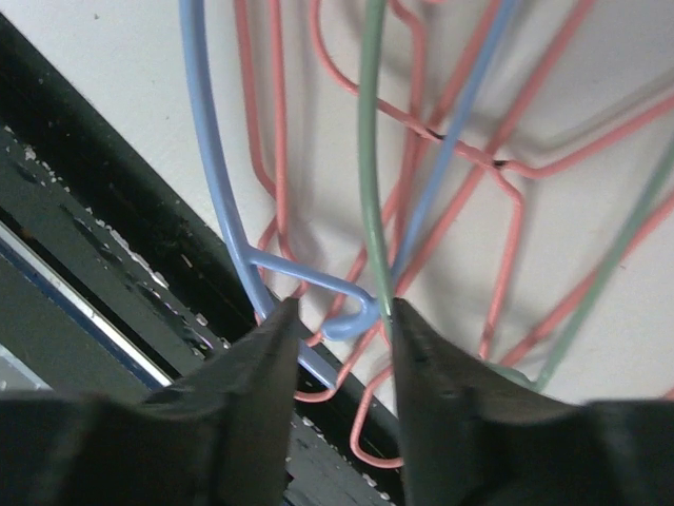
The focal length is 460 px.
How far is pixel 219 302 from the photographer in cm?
23.8

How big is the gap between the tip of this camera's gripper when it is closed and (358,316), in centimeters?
4.9

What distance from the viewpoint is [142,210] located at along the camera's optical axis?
0.739 feet

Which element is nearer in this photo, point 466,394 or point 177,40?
point 466,394

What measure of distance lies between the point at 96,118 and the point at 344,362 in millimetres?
165

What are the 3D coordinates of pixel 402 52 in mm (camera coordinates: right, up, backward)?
(24, 74, -167)

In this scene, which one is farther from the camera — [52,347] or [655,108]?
[52,347]

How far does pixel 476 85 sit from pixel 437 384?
12.6 centimetres

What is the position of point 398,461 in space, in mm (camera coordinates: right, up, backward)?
(35, -117, -253)

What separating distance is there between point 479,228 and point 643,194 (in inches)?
2.45

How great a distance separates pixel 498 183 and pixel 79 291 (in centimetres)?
21.9

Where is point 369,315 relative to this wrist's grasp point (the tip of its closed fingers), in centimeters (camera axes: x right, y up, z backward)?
(1.1, -1.0, -4.6)

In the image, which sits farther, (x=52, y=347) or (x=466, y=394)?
(x=52, y=347)

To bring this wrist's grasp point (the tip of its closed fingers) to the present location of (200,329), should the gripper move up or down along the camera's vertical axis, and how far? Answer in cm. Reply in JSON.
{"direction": "down", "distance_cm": 2.3}

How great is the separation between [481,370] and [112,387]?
245 millimetres

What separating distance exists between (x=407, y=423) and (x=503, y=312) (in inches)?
4.30

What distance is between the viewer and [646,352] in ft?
0.643

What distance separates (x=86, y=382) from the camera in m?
0.268

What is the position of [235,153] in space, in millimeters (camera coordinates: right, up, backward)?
(-43, 43, -197)

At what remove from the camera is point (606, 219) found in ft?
0.578

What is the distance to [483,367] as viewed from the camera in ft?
0.291

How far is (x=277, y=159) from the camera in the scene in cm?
18.9

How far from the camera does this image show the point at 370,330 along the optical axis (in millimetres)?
219

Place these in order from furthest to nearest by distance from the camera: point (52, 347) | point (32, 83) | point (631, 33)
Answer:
point (52, 347) > point (32, 83) > point (631, 33)

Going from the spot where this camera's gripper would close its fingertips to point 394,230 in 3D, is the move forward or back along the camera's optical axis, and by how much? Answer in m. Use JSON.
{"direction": "forward", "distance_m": 0.042}

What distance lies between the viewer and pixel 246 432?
0.230ft

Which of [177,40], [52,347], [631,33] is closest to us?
[631,33]
